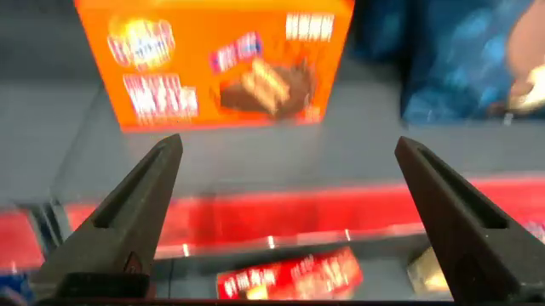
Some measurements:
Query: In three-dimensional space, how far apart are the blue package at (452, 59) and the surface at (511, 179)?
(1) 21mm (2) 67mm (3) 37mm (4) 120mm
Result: 4
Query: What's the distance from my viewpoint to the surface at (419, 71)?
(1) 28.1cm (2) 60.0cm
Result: 1
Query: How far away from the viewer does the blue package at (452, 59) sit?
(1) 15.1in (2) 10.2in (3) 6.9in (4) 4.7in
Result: 2
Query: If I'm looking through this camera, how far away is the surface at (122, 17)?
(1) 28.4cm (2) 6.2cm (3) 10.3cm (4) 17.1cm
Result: 4
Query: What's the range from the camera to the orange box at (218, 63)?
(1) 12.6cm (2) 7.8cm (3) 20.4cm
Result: 3
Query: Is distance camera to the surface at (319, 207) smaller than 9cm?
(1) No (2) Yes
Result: 1
